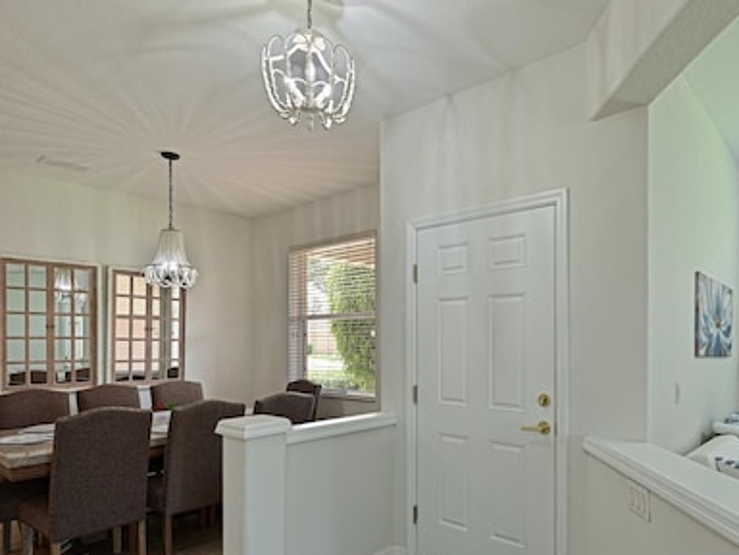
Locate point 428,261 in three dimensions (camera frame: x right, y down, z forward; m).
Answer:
(0.36, -0.08, 2.95)

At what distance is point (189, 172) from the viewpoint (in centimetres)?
463

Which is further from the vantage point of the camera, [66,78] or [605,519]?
[66,78]

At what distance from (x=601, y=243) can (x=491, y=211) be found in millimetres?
631

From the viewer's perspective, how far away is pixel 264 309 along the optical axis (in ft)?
19.3

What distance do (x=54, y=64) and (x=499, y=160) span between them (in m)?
2.26

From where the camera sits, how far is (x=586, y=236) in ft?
7.48

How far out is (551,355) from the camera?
92.4 inches

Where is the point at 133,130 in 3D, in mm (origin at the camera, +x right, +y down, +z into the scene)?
(-1473, -932, 3755)

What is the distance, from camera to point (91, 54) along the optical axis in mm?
2825

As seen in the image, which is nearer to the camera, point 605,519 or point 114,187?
point 605,519

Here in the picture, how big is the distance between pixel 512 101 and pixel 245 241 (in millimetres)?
4024

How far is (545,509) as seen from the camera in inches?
90.4

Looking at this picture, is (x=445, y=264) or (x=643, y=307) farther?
(x=445, y=264)

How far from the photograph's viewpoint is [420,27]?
2372 millimetres

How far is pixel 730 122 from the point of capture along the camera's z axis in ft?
9.93

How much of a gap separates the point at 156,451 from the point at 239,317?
2706 mm

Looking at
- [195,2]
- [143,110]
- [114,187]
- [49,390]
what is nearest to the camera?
[195,2]

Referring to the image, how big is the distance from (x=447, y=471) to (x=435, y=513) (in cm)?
26

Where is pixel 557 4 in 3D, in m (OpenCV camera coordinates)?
(0.79, -1.12, 2.11)

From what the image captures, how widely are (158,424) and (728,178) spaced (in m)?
4.37

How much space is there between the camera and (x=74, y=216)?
5.06 metres

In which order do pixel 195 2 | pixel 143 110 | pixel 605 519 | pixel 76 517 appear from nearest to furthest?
1. pixel 605 519
2. pixel 195 2
3. pixel 76 517
4. pixel 143 110
